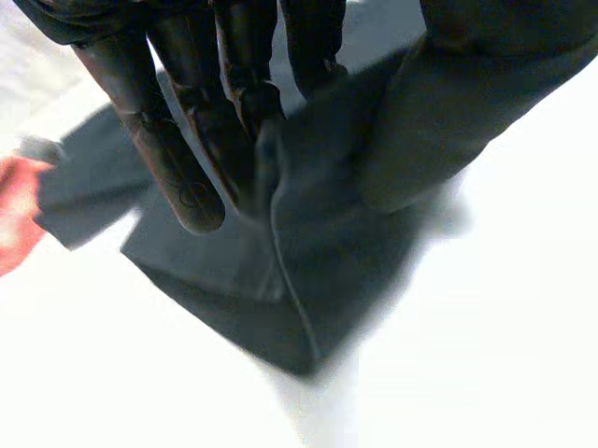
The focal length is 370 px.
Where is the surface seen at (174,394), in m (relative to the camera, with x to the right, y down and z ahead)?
(-0.074, 0.099, 0.214)

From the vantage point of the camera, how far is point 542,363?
17.4cm

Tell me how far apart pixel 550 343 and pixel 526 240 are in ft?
0.19

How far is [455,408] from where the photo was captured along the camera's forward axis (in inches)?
6.82

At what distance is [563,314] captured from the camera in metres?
0.18

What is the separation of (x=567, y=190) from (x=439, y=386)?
0.14 meters

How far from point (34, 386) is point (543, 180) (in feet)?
1.17

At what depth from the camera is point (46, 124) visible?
0.68 metres

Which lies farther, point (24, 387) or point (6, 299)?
point (6, 299)

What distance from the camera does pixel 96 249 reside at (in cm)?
31.2

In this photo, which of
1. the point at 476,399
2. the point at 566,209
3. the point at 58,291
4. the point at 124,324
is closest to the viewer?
the point at 476,399

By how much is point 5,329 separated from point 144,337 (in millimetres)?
143

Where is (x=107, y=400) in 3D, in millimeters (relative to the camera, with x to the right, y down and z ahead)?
(-117, 106, 221)

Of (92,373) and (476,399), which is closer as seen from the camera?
(476,399)

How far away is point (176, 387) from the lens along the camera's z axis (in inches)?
8.52

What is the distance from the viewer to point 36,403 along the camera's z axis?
233 mm

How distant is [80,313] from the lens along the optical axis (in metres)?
0.28
